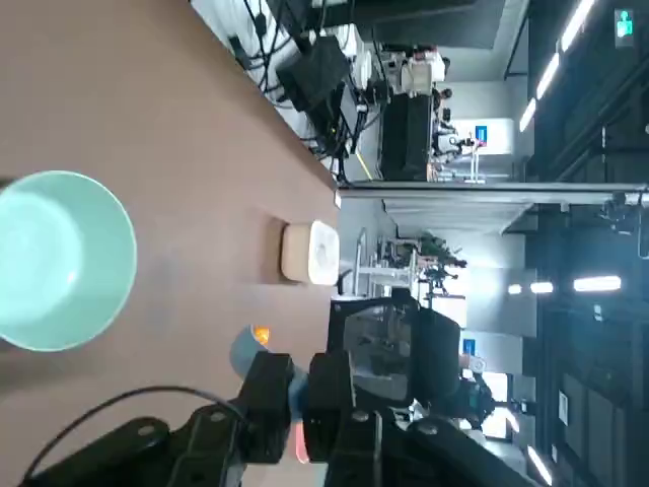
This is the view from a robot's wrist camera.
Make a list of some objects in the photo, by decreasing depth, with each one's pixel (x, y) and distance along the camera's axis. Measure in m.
- green exit sign: [624, 18], 4.547 m
- black office chair: [401, 351], 1.852 m
- beige plastic container: [310, 252], 0.707 m
- mint green bowl: [68, 246], 0.308 m

